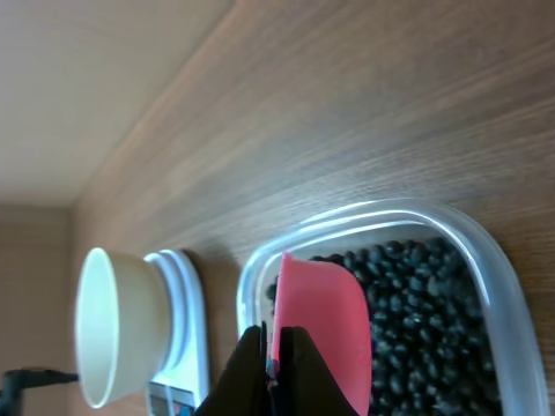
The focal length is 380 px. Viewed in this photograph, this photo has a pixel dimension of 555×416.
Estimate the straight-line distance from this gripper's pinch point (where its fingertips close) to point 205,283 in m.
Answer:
0.347

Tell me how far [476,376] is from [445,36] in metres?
0.186

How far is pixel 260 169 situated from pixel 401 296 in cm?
19.5

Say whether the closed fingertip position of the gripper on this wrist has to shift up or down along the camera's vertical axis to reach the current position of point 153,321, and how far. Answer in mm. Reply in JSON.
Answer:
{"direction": "down", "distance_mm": 79}

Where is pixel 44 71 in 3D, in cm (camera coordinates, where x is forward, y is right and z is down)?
(51.0, -32.0, -18.8)

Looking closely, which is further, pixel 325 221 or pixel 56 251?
pixel 56 251

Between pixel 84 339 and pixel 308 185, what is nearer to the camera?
pixel 308 185

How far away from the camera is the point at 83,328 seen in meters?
0.467

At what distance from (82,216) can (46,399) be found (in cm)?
49.1

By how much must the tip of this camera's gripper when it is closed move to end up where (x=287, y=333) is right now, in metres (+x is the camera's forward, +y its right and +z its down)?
(-0.007, 0.002, -0.005)

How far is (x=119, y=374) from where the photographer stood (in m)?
0.348

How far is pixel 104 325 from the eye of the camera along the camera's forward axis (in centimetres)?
47.8

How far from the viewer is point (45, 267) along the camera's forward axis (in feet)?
3.425

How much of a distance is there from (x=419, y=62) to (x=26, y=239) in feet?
3.727

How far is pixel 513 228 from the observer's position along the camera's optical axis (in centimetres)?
18.6

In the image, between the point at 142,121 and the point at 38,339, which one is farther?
the point at 38,339

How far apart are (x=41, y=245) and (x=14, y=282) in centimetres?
11.5

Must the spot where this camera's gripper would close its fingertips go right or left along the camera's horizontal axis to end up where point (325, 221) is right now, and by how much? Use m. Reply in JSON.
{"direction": "right", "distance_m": 0.024}

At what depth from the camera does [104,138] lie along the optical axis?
71.4 centimetres

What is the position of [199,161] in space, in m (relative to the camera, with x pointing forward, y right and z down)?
(0.459, -0.095, -0.057)

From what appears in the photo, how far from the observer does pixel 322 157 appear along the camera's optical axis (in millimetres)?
295

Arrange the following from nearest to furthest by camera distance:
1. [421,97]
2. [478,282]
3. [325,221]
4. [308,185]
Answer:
[478,282]
[325,221]
[421,97]
[308,185]

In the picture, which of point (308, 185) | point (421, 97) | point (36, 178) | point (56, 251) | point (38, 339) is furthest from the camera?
point (56, 251)

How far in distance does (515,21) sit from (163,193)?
0.459 m

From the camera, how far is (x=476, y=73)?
205 millimetres

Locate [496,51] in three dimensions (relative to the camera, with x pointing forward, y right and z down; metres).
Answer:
(0.197, 0.117, -0.083)

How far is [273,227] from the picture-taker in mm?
337
